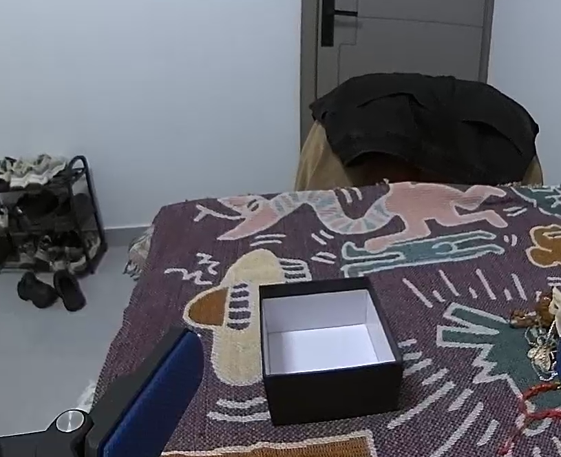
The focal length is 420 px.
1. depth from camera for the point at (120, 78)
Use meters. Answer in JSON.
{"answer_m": 1.70}
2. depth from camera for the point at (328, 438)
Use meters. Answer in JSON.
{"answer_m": 0.30}
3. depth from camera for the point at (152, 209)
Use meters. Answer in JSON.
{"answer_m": 2.00}
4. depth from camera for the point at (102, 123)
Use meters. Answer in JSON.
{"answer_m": 1.78}
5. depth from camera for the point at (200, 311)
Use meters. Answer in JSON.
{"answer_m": 0.45}
